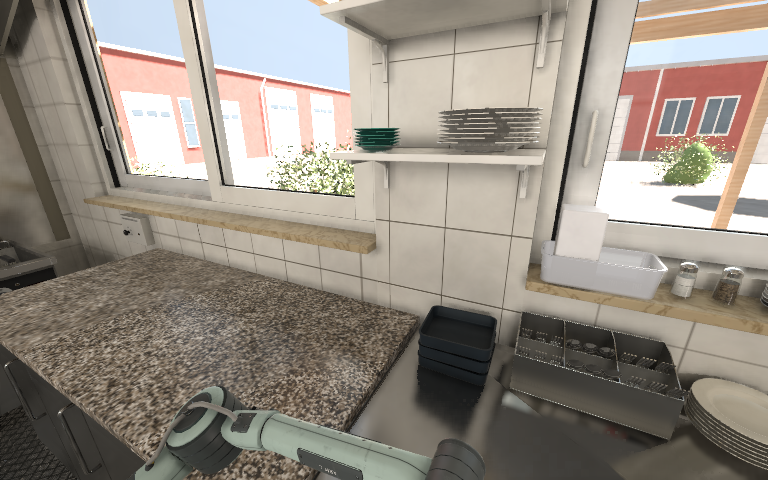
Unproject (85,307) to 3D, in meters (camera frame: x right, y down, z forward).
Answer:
(-1.181, 0.267, 1.222)

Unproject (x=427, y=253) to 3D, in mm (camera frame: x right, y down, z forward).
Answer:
(148, 46, 1050)

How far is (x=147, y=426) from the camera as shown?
71.6 centimetres

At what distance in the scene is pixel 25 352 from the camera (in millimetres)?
970

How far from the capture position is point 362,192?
1187 millimetres

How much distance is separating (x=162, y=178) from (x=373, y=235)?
1512 millimetres

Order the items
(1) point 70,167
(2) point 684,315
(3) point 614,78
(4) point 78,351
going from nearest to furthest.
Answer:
(2) point 684,315, (3) point 614,78, (4) point 78,351, (1) point 70,167

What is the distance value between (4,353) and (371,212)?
1569 mm

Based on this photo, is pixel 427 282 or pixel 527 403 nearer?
pixel 527 403

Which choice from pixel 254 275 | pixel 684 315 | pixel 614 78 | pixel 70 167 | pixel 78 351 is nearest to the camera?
pixel 684 315

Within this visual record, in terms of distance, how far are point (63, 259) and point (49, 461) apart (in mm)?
1441

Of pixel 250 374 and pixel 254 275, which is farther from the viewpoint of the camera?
pixel 254 275

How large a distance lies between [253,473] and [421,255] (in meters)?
0.722

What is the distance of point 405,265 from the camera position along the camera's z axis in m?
1.105

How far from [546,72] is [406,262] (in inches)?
26.67

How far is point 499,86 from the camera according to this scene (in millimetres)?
808

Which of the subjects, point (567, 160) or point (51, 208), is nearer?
point (567, 160)

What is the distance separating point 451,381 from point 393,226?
517 mm

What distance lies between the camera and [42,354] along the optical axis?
3.148 feet

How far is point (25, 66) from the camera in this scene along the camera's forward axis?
6.460ft

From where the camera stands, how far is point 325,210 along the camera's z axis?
1.296m

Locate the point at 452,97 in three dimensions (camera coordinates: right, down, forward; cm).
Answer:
(19.3, -40.1, 86.8)

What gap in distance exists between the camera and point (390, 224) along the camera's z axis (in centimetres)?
108.3
